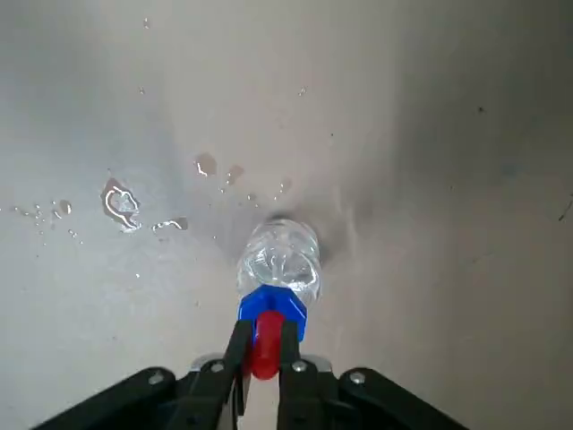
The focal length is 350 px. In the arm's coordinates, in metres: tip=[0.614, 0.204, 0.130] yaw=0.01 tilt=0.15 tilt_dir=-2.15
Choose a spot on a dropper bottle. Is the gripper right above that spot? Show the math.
Dropper bottle: at (280, 260)
Where the gripper would land: (268, 338)
Gap right in the picture ≈ -0.001 m
Gap up in the picture ≈ 0.012 m
Picture right, in the arm's axes = (cos(yaw), sin(yaw)) = (cos(0.01), sin(0.01)) = (1.000, 0.010)
Picture up, in the arm's axes = (-sin(yaw), cos(yaw)) = (-0.010, 1.000)
Move = gap right · picture right + gap up · picture up = -0.001 · (1.000, 0.010) + 0.012 · (-0.010, 1.000) = (-0.001, 0.012) m
New position = tip + move = (0.614, 0.204) + (-0.001, 0.012) = (0.613, 0.216) m
Distance to move = √((-0.001)² + 0.012²) = 0.012 m
Lined up (within 0.02 m)? 0.012 < 0.02, so yes
